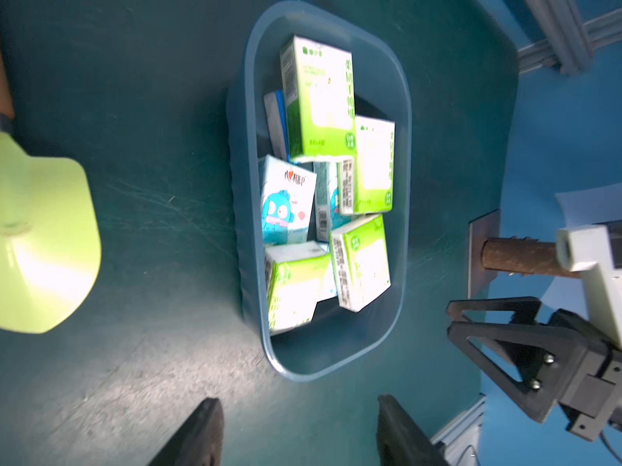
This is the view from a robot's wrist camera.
Question: Out of point <514, 269> and point <123, 447>, which is closer in?
[1] point <123, 447> [2] point <514, 269>
Answer: [1]

Question: From where this photo was taken, how far away is point <590, 270>?
[1] 55.7 cm [2] 19.8 cm [3] 93.5 cm [4] 33.2 cm
Answer: [2]

Question: Point <149, 193> is how far from the camera?
[1] 17.9 cm [2] 42.7 cm [3] 65.8 cm [4] 27.7 cm
Answer: [1]

Question: Compare the depth of point <210, 428> and point <28, 449>; which is closer to the camera?
[1] point <28, 449> [2] point <210, 428>
Answer: [2]

Question: What's the camera depth reading for point <333, 350>?
[1] 45.2 cm [2] 23.3 cm [3] 87.8 cm
Answer: [2]

Question: how far is point <590, 270> from point <210, 428> in real life
[1] 17.9 cm [2] 26.6 cm [3] 39.6 cm
Answer: [2]

